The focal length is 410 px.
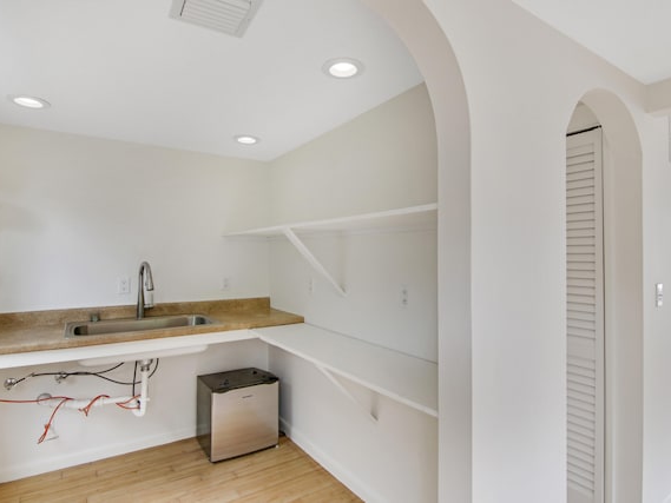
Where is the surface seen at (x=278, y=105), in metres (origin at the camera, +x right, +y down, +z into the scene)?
(-0.29, -0.76, 2.12)

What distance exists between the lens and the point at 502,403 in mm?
1130

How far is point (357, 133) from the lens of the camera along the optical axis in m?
2.25

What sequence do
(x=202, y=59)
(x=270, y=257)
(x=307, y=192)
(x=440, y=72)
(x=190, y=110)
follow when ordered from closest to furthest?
(x=440, y=72)
(x=202, y=59)
(x=190, y=110)
(x=307, y=192)
(x=270, y=257)

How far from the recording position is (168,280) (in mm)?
2943

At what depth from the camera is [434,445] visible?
5.58 ft

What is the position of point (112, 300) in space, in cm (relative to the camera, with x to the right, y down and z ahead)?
(-148, 33, 277)

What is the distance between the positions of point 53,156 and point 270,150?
135cm

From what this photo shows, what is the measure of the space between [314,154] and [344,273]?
2.77ft

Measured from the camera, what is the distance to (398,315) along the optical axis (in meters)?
1.96

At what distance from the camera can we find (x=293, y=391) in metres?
2.88

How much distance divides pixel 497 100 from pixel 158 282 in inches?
100

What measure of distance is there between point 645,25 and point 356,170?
1.35 metres

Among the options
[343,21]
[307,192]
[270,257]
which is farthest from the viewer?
[270,257]

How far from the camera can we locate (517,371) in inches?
46.1

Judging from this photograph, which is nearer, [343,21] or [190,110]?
[343,21]

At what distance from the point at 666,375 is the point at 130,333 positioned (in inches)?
107

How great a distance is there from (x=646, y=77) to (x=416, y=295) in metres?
1.34

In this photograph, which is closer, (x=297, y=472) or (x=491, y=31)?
(x=491, y=31)

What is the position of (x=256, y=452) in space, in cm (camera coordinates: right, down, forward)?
(-52, 134, 271)

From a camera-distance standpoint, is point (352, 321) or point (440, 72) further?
point (352, 321)

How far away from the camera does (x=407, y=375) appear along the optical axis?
5.19 feet

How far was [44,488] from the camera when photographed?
234 cm
